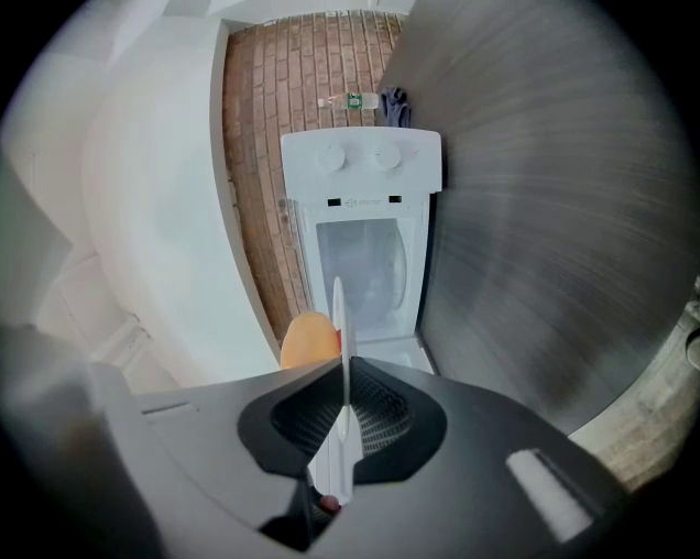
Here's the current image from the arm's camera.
Prompt: Work out whether the surface at (x=251, y=386) or the surface at (x=420, y=255) is the more distant one.
(a) the surface at (x=420, y=255)
(b) the surface at (x=251, y=386)
Response: (a)

Prompt: Depth-wise, which is further back, the surface at (x=307, y=391) or the surface at (x=362, y=351)?
(a) the surface at (x=307, y=391)
(b) the surface at (x=362, y=351)
Response: (b)

Prompt: Is the surface at (x=214, y=237) more than 50 in from where the picture was taken?
(a) Yes
(b) No
Response: (b)

Prompt: what depth is the surface at (x=223, y=361) at
(a) 25.0 in
(b) 39.0 in
Response: (b)

Prompt: Give me the depth of the surface at (x=426, y=266).
(a) 13.6 in
(b) 21.7 in
Response: (a)

Prompt: Measure how far the surface at (x=420, y=255) and the surface at (x=251, y=386) are from each other.
(a) 12.9 in
(b) 21.5 in
(c) 36.0 in
(d) 7.7 in
Response: (a)

